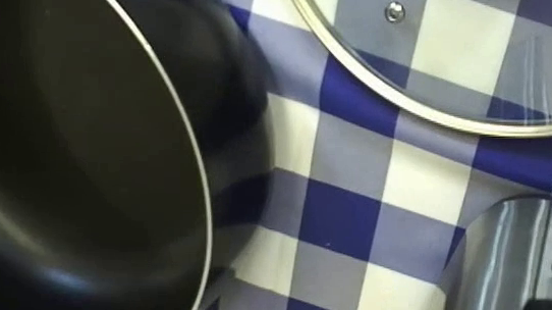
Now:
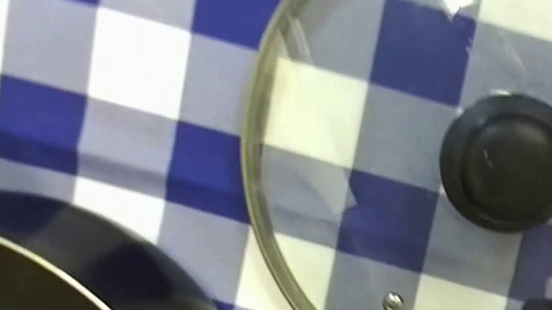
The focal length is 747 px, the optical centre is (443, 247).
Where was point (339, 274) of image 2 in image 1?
out of view
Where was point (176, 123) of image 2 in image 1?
out of view
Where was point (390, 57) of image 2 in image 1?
out of view
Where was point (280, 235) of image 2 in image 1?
out of view
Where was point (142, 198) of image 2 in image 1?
out of view
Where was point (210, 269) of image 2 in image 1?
out of view
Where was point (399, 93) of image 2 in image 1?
out of view
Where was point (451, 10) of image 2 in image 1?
out of view
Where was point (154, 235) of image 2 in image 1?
out of view
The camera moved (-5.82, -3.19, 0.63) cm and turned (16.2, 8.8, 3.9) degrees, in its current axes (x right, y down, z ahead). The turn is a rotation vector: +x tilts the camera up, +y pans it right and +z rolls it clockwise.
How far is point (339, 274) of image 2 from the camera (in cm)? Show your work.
Match in image 1: out of view, so can't triangulate
Depth ≈ 37.8 cm
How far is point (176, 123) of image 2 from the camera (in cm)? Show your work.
Match in image 1: out of view, so can't triangulate
Depth ≈ 36.7 cm
